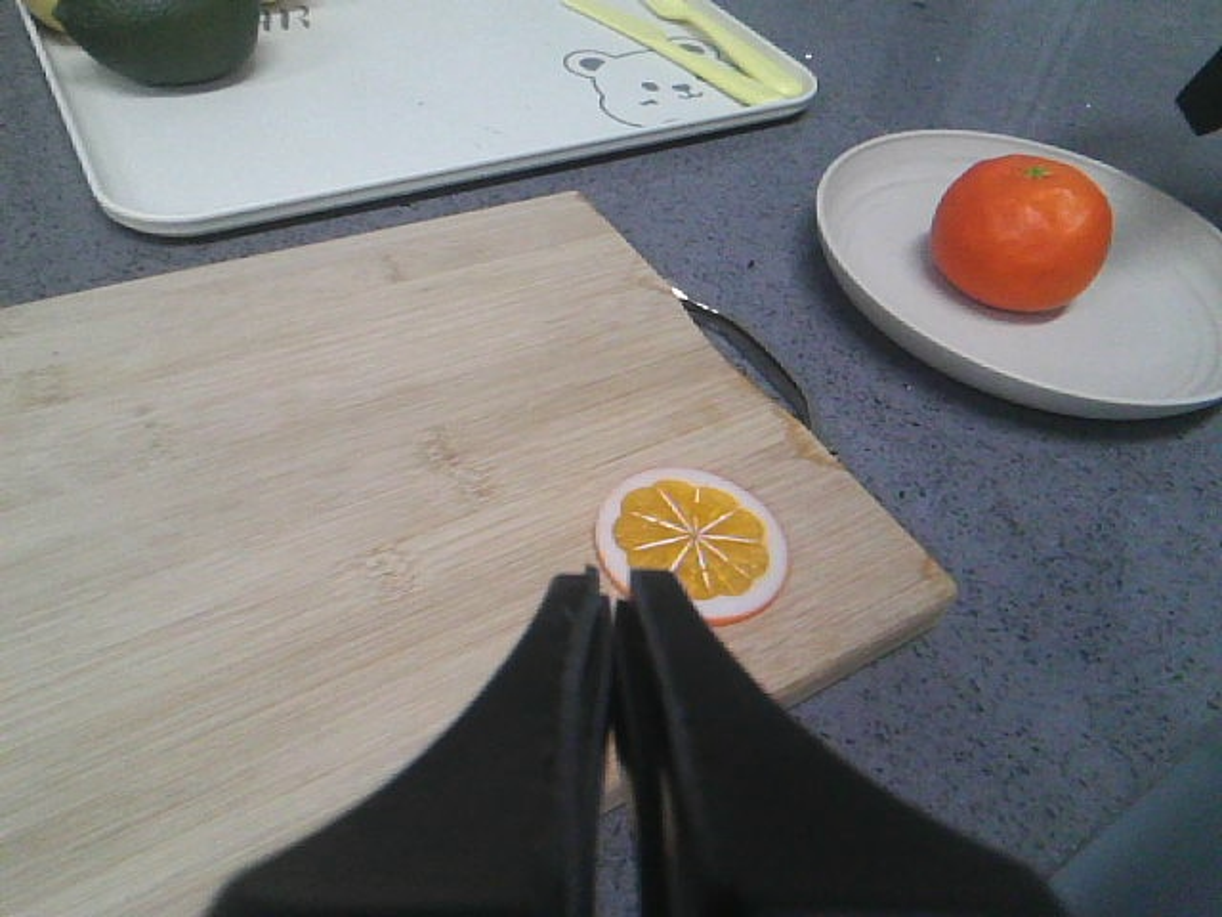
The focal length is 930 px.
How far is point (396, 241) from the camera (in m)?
0.38
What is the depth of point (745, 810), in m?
0.07
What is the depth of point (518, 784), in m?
0.07
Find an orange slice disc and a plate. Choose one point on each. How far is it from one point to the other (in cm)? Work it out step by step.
Orange slice disc: at (690, 524), depth ~ 28.7 cm
Plate: at (1131, 352), depth ~ 41.1 cm
Difference across the image ~ 21.1 cm
Depth difference = 41.1 - 28.7 = 12.4 cm
Distance = sqrt(difference across the image**2 + depth difference**2) = sqrt(21.1**2 + 12.4**2) = 24.5 cm
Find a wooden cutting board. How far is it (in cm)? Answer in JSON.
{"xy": [302, 476], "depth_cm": 28.8}
